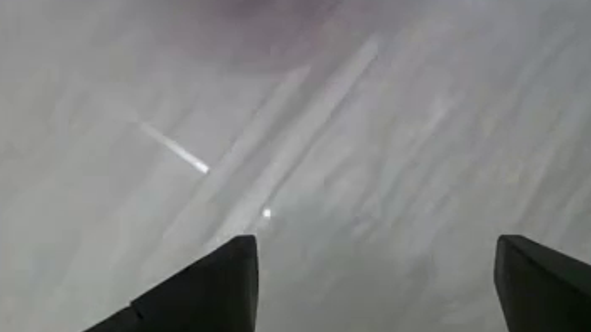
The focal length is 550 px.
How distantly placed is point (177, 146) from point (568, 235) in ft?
0.512

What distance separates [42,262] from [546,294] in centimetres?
18.2

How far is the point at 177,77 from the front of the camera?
0.216m

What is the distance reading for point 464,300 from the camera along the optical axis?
20.3 centimetres

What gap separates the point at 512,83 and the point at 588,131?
0.036 meters

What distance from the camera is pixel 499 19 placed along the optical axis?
0.717ft

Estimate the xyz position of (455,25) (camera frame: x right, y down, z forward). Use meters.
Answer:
(0.065, -0.057, 0.218)

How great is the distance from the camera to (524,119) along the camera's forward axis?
213 millimetres

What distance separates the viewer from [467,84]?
0.215 metres

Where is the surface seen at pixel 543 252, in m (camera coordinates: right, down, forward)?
(0.045, 0.016, 0.095)

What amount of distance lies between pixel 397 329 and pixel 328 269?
0.034 m

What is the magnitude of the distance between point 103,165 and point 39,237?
35mm

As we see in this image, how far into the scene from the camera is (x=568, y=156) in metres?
0.210

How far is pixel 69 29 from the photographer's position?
0.717 ft

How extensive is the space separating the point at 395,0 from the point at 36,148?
15.2 cm

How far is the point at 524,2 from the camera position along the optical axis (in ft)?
0.720

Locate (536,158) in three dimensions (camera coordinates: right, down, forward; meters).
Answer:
(0.096, -0.003, 0.210)

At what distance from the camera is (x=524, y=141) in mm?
211
